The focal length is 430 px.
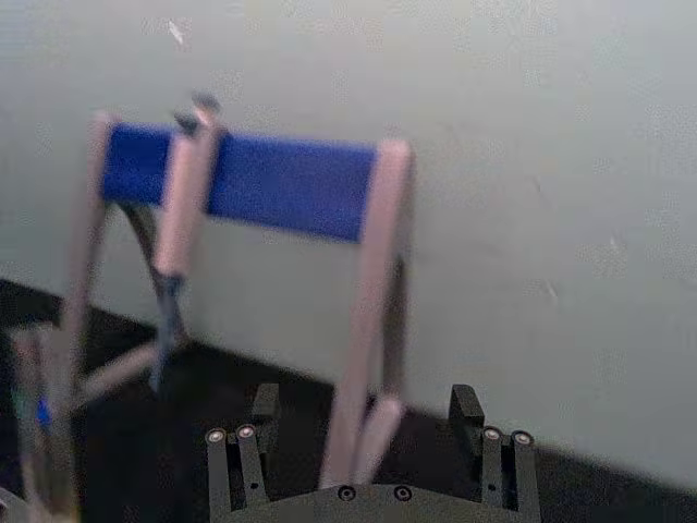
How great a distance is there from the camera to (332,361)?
1.578 feet

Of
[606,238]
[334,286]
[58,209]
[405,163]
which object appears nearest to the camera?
[405,163]

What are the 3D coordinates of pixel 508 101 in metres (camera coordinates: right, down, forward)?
(0.133, -0.132, 0.350)

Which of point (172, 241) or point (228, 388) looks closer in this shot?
point (172, 241)

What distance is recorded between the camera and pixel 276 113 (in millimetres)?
430

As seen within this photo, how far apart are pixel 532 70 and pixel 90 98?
0.494 m

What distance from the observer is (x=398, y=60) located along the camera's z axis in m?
0.372

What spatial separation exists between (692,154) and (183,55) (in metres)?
0.472

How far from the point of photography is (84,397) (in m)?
0.408

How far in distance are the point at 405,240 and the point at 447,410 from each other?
0.217m

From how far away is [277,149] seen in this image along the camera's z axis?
318 mm

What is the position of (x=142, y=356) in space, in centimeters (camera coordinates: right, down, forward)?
(-23.0, 10.7, 48.0)

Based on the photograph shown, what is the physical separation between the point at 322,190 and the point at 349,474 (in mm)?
201

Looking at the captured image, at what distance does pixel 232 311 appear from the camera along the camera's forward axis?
0.515 meters

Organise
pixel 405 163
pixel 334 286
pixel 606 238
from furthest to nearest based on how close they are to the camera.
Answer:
pixel 334 286 → pixel 606 238 → pixel 405 163

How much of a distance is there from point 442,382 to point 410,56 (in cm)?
31.1

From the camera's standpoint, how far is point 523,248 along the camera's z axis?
378mm

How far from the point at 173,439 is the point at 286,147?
0.276 m

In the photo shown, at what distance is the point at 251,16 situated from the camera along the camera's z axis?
0.412m

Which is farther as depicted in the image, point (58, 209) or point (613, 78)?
point (58, 209)

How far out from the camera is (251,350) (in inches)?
20.49

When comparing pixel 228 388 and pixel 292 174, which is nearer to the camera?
pixel 292 174

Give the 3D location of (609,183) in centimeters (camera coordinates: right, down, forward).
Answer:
(21.1, -6.3, 34.0)
